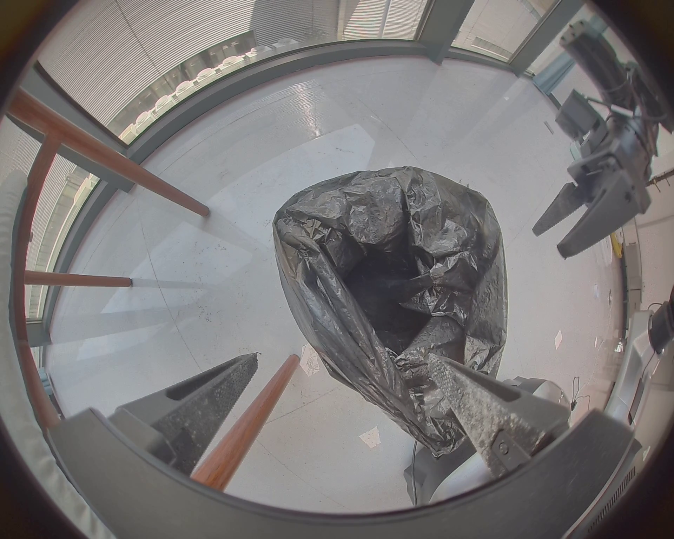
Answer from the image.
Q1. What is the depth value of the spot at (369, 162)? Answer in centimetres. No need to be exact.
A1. 40 cm

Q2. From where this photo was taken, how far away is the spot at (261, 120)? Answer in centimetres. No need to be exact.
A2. 38 cm

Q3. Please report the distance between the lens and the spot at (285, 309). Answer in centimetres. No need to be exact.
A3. 36 cm

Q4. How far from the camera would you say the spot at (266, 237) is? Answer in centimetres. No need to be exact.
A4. 36 cm

